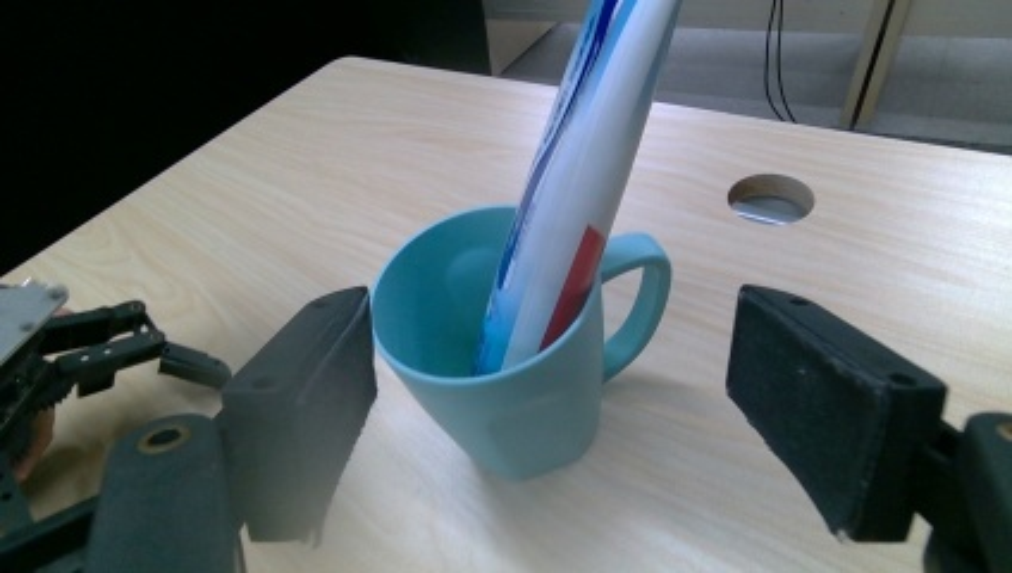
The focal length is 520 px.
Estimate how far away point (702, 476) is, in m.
0.23
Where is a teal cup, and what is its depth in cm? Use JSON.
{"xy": [519, 414], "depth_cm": 18.3}
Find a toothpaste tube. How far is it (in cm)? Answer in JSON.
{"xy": [581, 168], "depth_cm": 14.5}
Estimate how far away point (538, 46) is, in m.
2.09
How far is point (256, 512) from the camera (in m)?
0.07
